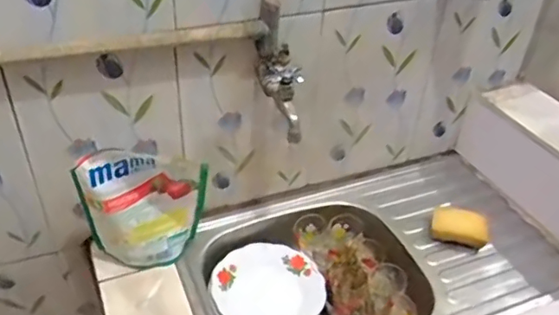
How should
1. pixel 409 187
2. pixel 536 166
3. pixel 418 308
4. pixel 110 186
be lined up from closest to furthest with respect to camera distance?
1. pixel 110 186
2. pixel 418 308
3. pixel 536 166
4. pixel 409 187

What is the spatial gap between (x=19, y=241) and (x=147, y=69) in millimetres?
383

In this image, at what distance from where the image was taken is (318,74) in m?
0.991

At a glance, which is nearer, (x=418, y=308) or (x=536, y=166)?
(x=418, y=308)

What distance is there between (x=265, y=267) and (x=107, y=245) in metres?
0.305

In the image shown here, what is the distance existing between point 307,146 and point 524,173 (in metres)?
0.438

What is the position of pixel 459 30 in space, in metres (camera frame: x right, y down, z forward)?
(0.336, -0.236, 1.045)

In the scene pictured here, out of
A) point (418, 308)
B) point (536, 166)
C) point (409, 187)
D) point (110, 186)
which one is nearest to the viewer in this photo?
point (110, 186)

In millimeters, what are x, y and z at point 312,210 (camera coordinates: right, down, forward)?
(66, 105, 1105)

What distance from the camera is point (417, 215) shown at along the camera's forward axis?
3.674 feet

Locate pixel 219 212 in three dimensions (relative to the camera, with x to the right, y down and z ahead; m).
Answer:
(-0.115, 0.105, 1.075)

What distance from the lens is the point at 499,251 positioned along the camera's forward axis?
1.088m

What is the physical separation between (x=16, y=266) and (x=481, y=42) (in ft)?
3.141

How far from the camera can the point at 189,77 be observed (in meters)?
0.898

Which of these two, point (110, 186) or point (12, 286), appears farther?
point (12, 286)

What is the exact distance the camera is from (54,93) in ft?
2.722

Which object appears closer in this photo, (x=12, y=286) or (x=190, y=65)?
(x=190, y=65)

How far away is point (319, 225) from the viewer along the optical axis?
1112 millimetres

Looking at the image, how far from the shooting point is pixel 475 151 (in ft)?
3.992

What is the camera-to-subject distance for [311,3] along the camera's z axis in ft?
2.924

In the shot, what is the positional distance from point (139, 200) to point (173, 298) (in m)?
0.179

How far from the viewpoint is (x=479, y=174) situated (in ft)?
4.032

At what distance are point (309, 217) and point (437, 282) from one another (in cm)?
26.8
